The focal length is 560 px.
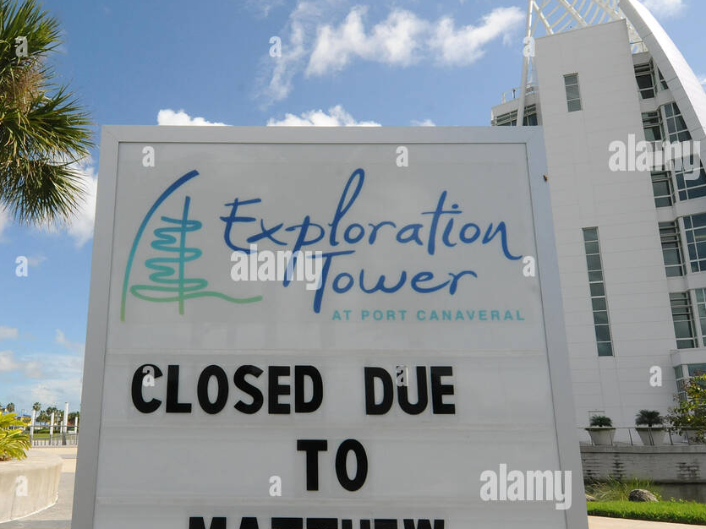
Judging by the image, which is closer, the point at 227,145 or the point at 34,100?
the point at 227,145

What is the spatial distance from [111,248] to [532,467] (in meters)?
1.97

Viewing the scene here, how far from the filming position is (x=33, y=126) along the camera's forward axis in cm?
902

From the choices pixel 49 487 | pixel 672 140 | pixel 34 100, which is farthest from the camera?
pixel 672 140

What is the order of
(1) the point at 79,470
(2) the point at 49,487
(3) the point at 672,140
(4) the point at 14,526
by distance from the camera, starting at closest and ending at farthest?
(1) the point at 79,470
(4) the point at 14,526
(2) the point at 49,487
(3) the point at 672,140

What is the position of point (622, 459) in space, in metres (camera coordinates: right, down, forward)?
(13.35, 9.87, 29.66)

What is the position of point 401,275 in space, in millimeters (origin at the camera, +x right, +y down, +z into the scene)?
(196, 54, 2478)

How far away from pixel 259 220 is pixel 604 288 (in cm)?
4052

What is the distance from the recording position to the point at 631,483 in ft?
61.5

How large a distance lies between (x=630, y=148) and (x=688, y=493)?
22.3m

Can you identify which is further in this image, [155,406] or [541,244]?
[541,244]

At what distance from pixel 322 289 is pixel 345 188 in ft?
1.53

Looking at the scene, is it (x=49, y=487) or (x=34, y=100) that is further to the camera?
(x=34, y=100)

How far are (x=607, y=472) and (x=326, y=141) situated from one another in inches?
1224

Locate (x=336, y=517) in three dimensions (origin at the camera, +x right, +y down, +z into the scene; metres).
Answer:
(-0.07, 1.02, 2.20)

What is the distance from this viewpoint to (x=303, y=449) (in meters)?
2.26

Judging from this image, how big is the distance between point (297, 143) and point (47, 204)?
9.37 meters

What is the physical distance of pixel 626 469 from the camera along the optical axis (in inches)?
1153

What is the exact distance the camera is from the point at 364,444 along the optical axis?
2.30m

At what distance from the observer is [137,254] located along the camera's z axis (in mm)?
2329

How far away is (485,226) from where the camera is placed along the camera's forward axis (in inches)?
102

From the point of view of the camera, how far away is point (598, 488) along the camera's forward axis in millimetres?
17748

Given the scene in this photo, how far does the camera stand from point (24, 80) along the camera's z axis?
8971 millimetres
